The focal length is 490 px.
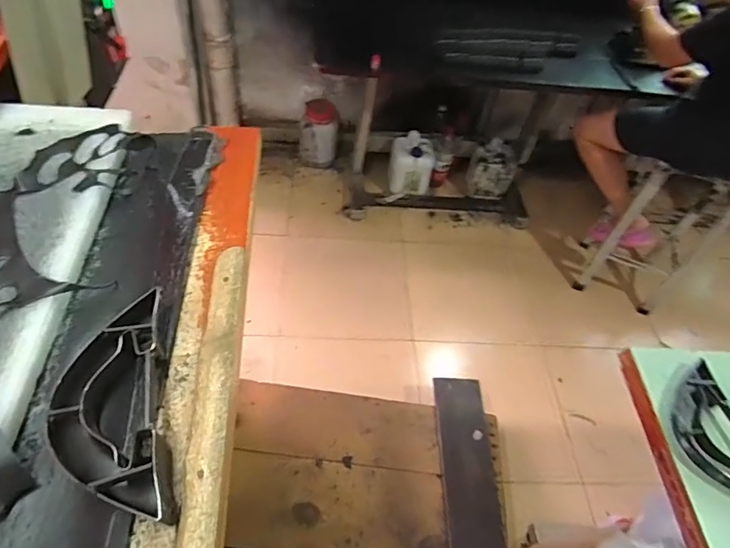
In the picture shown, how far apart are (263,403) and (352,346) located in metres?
0.411

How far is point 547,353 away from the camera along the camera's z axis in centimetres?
181.7

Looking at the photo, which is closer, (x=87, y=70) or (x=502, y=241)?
(x=87, y=70)

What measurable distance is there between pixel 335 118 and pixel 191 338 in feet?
5.928

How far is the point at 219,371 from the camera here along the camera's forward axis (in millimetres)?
529

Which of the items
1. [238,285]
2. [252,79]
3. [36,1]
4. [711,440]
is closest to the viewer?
[238,285]

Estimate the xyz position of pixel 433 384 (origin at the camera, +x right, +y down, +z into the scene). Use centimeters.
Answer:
(22.6, 36.5, 162.6)

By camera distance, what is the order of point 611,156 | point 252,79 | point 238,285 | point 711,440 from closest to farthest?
point 238,285 < point 711,440 < point 611,156 < point 252,79

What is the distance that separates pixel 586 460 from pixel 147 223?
1.559 meters

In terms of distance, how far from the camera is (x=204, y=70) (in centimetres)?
198.8

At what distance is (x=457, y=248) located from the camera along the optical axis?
7.445 ft

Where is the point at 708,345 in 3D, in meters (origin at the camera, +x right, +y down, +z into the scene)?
(1.651, 0.346, 2.408)

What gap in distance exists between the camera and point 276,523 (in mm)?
1252

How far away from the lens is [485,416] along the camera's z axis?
1.531 meters

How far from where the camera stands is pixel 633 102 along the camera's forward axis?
191.3 centimetres

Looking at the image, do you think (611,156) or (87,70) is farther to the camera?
(611,156)

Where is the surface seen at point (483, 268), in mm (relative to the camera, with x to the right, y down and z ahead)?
(545, -26, 2280)

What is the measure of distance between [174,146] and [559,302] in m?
1.860

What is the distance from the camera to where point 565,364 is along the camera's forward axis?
72.71 inches

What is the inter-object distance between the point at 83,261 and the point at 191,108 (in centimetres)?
157.1

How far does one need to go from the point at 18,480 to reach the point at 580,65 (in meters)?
1.732

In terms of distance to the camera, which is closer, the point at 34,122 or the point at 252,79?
the point at 34,122

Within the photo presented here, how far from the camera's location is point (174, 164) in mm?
780
